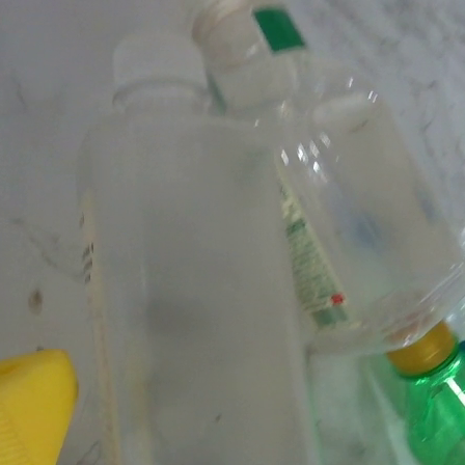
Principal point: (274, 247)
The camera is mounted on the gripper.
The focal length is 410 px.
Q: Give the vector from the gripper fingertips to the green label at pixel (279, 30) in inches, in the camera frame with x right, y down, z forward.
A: (0.0, -4.4, 2.2)
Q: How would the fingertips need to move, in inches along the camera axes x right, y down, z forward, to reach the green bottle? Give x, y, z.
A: (3.0, 2.1, 3.2)
